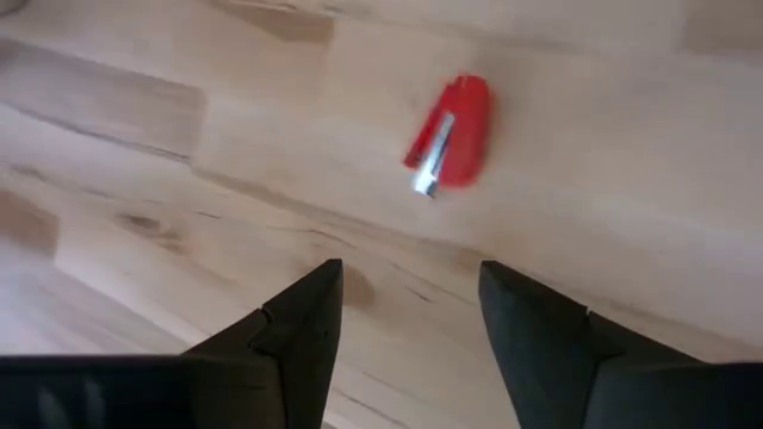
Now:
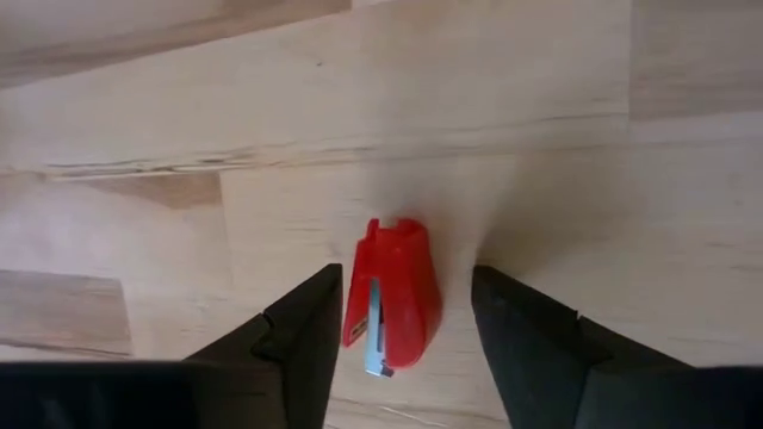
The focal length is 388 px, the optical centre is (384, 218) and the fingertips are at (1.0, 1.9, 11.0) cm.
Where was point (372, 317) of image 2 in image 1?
[436, 145]
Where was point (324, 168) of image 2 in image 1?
[428, 34]
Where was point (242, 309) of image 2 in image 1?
[315, 135]
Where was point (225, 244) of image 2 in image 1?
[319, 78]
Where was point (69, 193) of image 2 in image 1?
[187, 7]
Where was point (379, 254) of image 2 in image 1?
[460, 98]
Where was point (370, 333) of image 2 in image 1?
[429, 158]
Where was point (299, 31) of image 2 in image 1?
out of view
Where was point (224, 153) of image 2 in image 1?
[346, 4]
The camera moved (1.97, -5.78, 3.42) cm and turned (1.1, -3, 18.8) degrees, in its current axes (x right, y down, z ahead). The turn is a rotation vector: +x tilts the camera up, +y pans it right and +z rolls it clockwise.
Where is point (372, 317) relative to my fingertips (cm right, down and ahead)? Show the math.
In image 1: (436, 145)
Lens distortion: small
Corrected for the turn = (436, 145) rotated by (-1.1, 3, -18.8) degrees = (431, 136)
Disparity in y = 136 − 317 = -181 px
Pixels from centre = 136 − 218 = -82 px
Depth = (focal length × move down − pixels from centre × move ahead) / disparity = (388 × (-5.78) − (-82) × 3.42) / (-181) = (-2242.64 − (-280.44)) / (-181) = -1962.2 / (-181) = 10.8 cm
Right of the camera = (x − centre x) × depth / focal length = (372 − 384) × 10.8 / 388 = -0.3 cm
Down from the camera = (y − centre y) × depth / focal length = (317 − 218) × 10.8 / 388 = 2.8 cm
From the fingertips = (right, down, depth) − fingertips = (-0.3, 2.8, 10.8) − (1.0, 1.9, 11.0) = (-1.3, 0.9, -0.2) cm
Is that point where the fingertips would close? yes
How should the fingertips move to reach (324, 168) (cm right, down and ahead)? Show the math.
In image 1: (428, 34)
Lens distortion: small
Corrected for the turn = (428, 34) rotated by (-1.1, 3, -18.8) degrees = (388, 35)
Disparity in y = 35 − 168 = -133 px
Pixels from centre = 35 − 218 = -183 px
Depth = (focal length × move down − pixels from centre × move ahead) / disparity = (388 × (-5.78) − (-183) × 3.42) / (-133) = (-2242.64 − (-625.86)) / (-133) = -1616.78 / (-133) = 12.2 cm
Right of the camera = (x − centre x) × depth / focal length = (324 − 384) × 12.2 / 388 = -1.9 cm
Down from the camera = (y − centre y) × depth / focal length = (168 − 218) × 12.2 / 388 = -1.6 cm
From the fingertips = (right, down, depth) − fingertips = (-1.9, -1.6, 12.2) − (1.0, 1.9, 11.0) = (-2.9, -3.5, 1.2) cm
Is that point where the fingertips would close? no
